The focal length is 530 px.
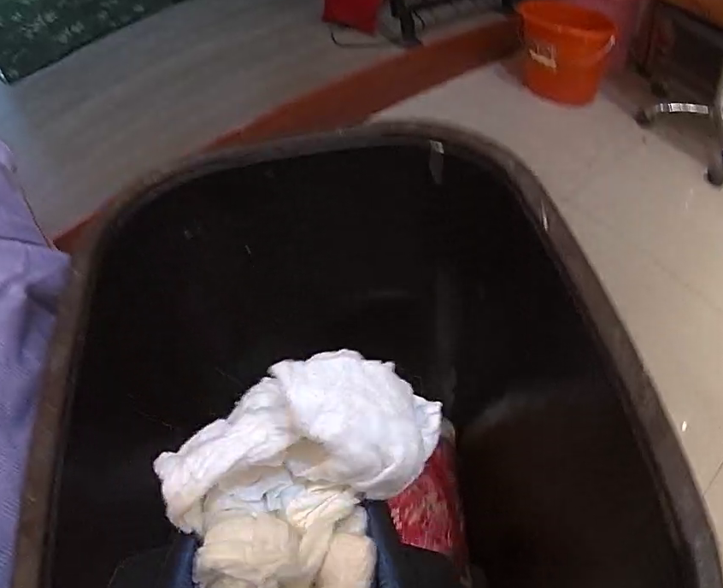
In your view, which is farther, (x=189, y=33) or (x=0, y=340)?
(x=189, y=33)

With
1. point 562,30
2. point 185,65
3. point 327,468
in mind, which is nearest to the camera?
point 327,468

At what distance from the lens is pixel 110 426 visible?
198mm

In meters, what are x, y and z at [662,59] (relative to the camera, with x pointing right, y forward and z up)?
(1.117, 1.568, 0.897)

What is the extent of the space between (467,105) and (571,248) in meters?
1.419

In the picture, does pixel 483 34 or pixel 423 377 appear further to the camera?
pixel 483 34

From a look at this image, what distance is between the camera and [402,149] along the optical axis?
27.6 centimetres

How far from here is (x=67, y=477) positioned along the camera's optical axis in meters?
0.153

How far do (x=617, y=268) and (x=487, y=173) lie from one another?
0.917m

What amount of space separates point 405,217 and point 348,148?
0.170 ft

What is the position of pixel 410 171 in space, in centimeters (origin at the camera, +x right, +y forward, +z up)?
(2.8, 28.2, 6.7)

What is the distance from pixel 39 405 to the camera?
0.164 m

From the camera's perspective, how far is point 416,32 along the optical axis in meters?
1.511

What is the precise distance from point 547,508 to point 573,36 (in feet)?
4.833

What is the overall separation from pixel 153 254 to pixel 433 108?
1373 mm

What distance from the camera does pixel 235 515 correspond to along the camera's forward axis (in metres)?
0.100

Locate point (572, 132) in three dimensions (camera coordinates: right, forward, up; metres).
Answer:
(0.607, 1.382, 0.477)

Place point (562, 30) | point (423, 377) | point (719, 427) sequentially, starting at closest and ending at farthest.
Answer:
point (423, 377) < point (719, 427) < point (562, 30)

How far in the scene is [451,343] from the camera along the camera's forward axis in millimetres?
334

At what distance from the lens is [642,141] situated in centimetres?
135.6

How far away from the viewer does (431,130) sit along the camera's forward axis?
272mm

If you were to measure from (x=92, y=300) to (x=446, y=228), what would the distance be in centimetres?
18.6

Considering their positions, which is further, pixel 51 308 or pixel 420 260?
pixel 420 260
